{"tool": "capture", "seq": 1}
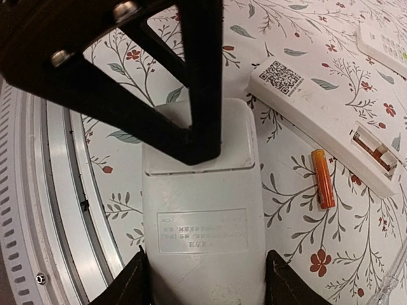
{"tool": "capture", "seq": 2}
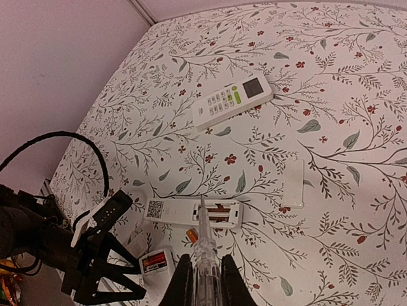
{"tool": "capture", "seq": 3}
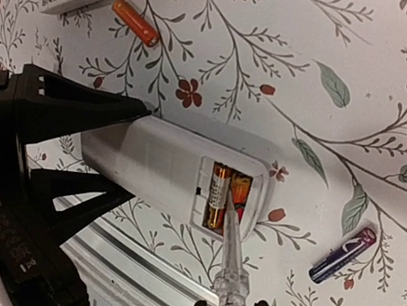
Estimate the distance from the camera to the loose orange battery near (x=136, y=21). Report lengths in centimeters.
18.4

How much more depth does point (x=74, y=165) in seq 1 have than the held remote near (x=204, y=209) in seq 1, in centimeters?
6.9

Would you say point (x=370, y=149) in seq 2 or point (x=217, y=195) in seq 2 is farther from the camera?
point (x=217, y=195) in seq 2

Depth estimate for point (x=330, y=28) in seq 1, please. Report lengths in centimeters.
21.0

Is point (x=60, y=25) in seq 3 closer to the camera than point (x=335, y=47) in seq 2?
Yes.

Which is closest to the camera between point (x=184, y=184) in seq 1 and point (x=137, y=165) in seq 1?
point (x=184, y=184) in seq 1

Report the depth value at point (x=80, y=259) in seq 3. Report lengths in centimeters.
27.4

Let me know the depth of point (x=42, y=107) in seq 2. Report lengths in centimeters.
55.8

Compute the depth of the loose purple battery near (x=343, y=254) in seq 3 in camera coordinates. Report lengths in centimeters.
15.1

